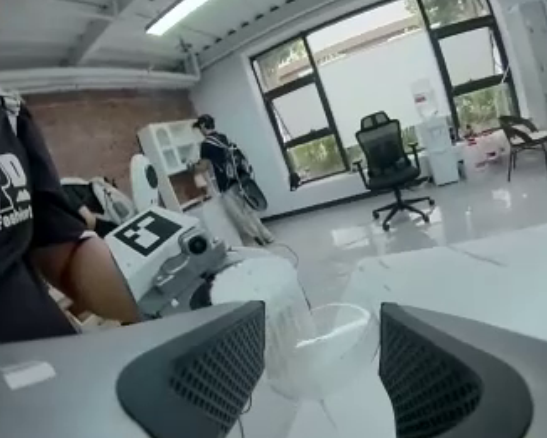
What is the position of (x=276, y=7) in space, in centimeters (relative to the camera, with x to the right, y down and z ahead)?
(-8.4, -280.0, 272.9)

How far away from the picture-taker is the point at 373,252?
208.7 centimetres

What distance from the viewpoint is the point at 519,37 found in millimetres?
1517

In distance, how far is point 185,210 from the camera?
3461 millimetres

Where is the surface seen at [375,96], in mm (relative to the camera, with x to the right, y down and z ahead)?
(1362, -1683, 3025)

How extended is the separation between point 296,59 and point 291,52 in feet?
0.436

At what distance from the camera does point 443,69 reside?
2472 mm

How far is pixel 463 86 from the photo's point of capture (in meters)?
2.456

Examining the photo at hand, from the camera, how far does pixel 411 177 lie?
6.907ft

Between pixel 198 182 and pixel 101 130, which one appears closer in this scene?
pixel 101 130

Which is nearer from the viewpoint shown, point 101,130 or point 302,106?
point 101,130

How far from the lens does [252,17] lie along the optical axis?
2.872 meters

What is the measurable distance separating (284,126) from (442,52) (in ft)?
8.417

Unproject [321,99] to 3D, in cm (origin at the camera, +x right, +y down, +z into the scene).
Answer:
(65.2, -171.8, 334.9)

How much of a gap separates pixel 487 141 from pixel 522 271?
274.8 centimetres

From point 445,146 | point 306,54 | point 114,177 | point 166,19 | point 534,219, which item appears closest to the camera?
point 534,219

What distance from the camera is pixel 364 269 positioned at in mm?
630

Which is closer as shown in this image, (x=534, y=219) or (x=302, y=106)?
(x=534, y=219)

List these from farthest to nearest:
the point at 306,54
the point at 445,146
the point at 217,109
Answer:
1. the point at 217,109
2. the point at 306,54
3. the point at 445,146

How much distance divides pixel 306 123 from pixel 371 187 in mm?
1822

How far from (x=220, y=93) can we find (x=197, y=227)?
412.4 centimetres

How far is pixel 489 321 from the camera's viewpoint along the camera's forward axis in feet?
1.045

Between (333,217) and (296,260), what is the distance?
3.113 feet
